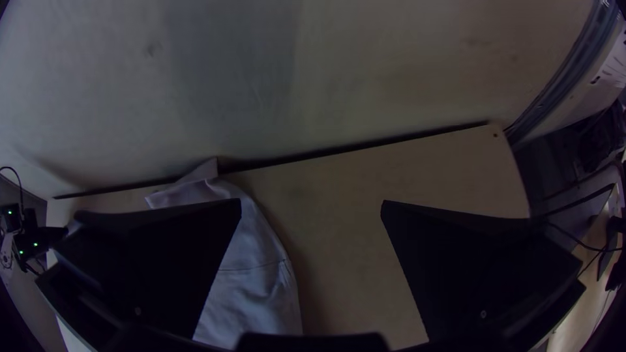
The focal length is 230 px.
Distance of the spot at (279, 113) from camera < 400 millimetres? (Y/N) Y.
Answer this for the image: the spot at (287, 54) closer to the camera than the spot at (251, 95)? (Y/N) Y.
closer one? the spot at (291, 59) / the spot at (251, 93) The closer one is the spot at (291, 59).
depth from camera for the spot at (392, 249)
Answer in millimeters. 212 millimetres from the camera.
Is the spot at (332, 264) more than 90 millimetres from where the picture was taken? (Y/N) Y.
